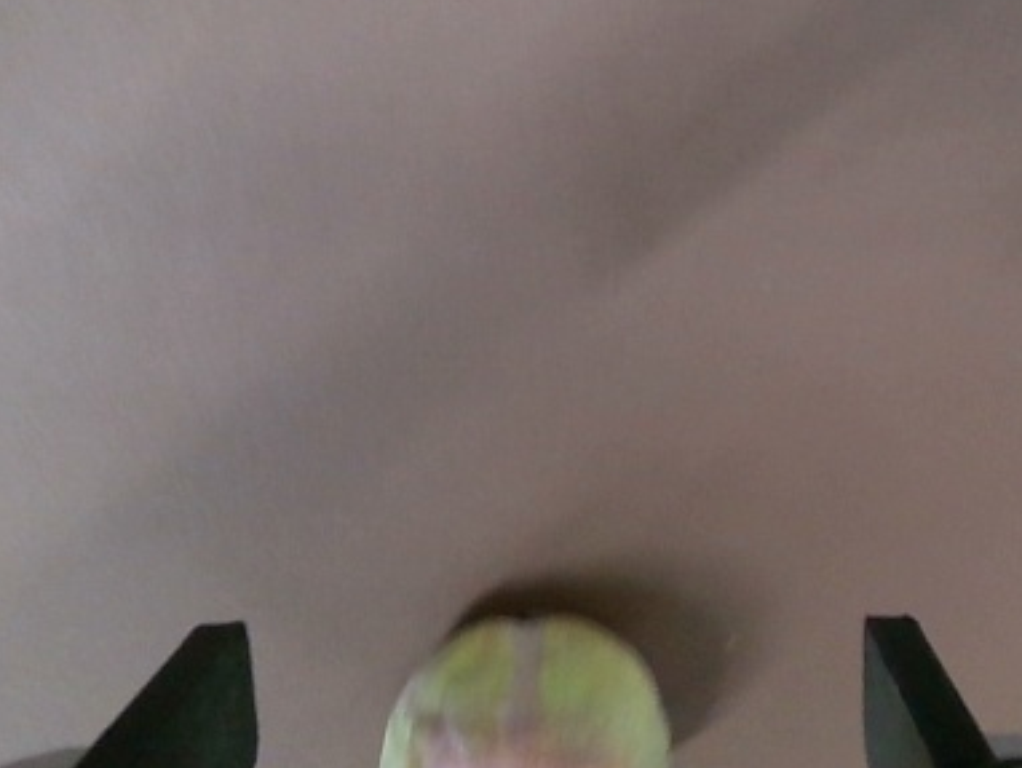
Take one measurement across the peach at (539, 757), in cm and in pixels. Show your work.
True span ≈ 6.8 cm
Opposite edges: (381, 757), (670, 757)
Span in the image = 670 - 381 = 289 px
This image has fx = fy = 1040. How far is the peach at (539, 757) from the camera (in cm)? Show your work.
Distance = focal length * true span / span in the image = 1040 * 6.8 / 289 = 24.5 cm
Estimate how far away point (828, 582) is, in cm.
29.1
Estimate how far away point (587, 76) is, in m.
0.237
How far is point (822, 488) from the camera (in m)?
0.278
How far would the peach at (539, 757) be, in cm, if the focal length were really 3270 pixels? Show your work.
Distance = focal length * true span / span in the image = 3270 * 6.8 / 289 = 76.9 cm
